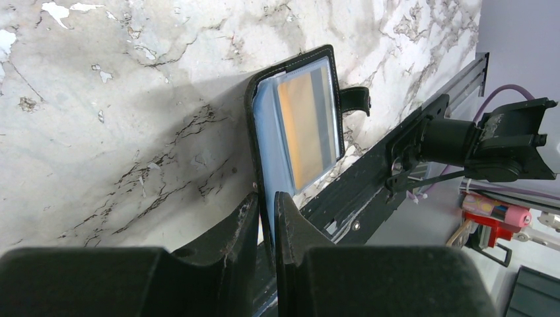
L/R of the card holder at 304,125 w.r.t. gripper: Right.
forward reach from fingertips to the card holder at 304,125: 2.8 in.
